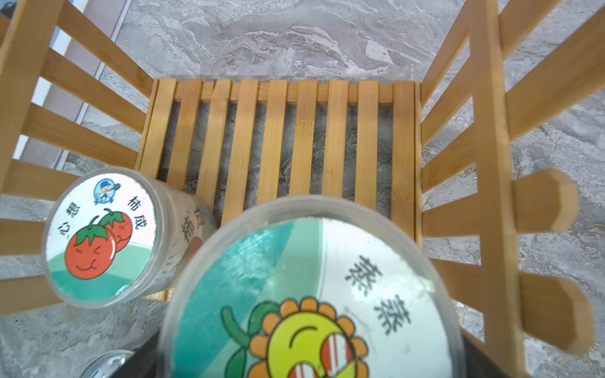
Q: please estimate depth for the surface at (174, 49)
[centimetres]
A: The camera is 32.6 cm from the surface at (174, 49).
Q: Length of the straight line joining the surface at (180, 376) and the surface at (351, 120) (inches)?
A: 9.6 in
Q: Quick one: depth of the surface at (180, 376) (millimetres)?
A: Somewhere near 77 mm.
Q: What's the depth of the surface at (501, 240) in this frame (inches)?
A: It's 4.4 in away.
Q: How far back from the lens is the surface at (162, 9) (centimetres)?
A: Approximately 34.1 cm.
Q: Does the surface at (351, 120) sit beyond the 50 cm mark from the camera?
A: no
